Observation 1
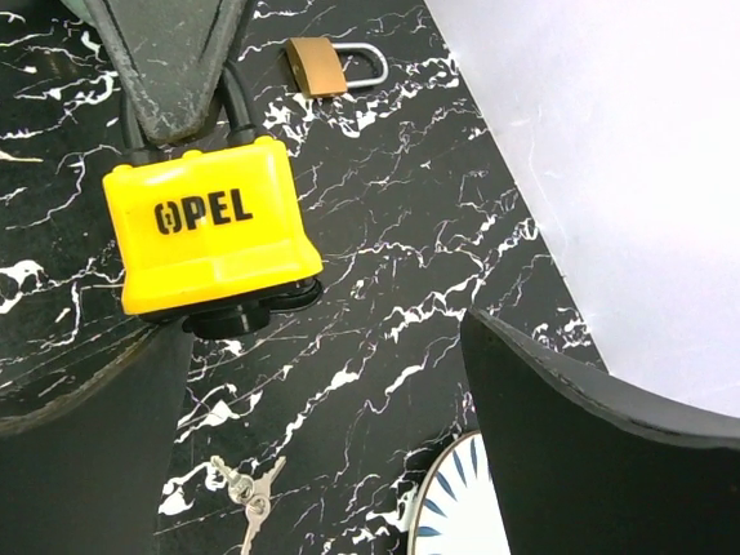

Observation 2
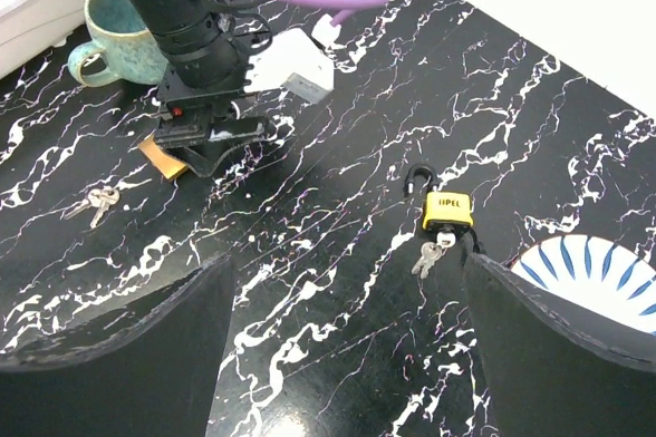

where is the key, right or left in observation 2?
right

